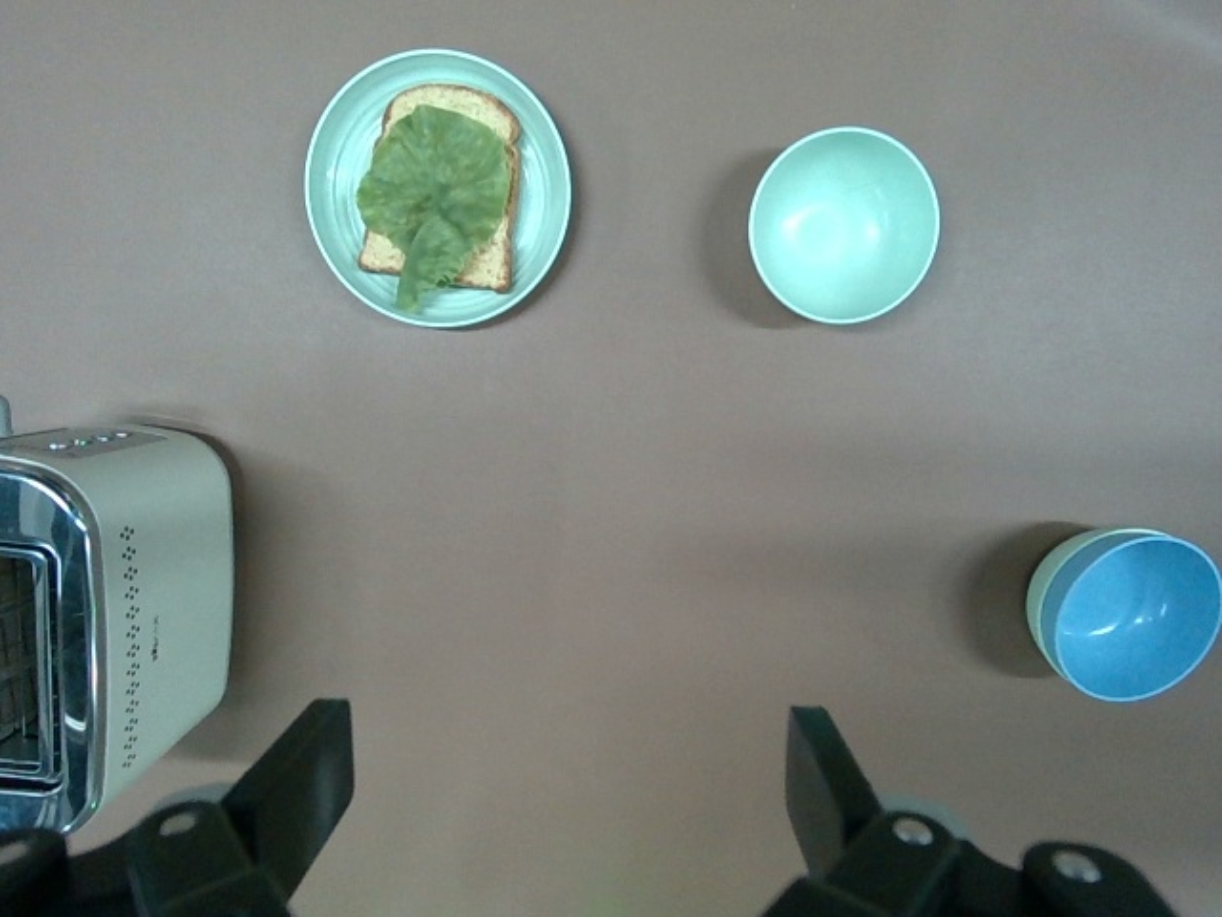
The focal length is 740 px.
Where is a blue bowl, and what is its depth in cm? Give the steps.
Pixel: (1127, 600)
Edges: (1124, 530), (1124, 700)
Size in the image = 700 - 530 = 170 px
Actual size ~ 13.3 cm
Distance = focal length * actual size / size in the image = 740 * 13.3 / 170 = 57.9 cm
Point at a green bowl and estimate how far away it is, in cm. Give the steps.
Pixel: (842, 228)
Edges: (843, 127), (843, 323)
Size in the image = 323 - 127 = 196 px
Actual size ~ 13.6 cm
Distance = focal length * actual size / size in the image = 740 * 13.6 / 196 = 51.3 cm
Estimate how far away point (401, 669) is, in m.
0.636
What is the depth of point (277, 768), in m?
0.122
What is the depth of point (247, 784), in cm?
11.8
